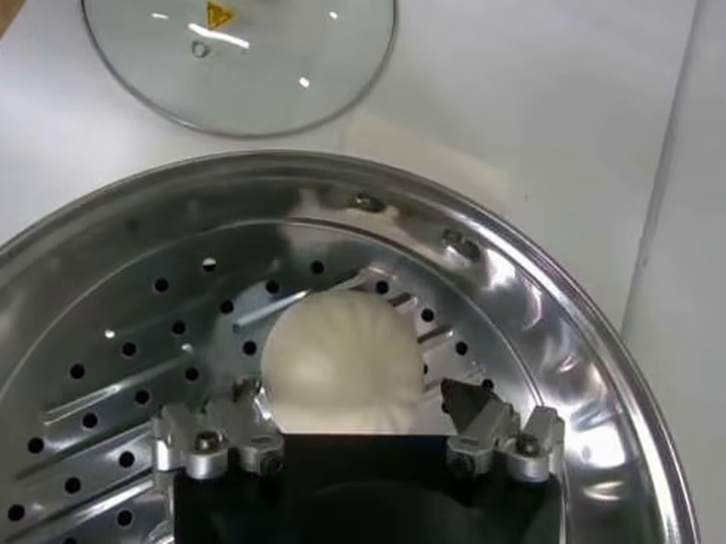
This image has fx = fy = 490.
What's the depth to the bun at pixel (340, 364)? The distance between the lens and the bun at pixel (340, 364) is 23.6 cm.
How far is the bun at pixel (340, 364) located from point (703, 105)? A straight line from the bun at pixel (340, 364) to point (703, 105) would be 50.8 cm long.
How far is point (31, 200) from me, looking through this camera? Point (31, 200) appears at a camera distance of 36.2 cm.
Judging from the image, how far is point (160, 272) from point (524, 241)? Point (160, 272) and point (524, 241) are 16.5 cm apart.
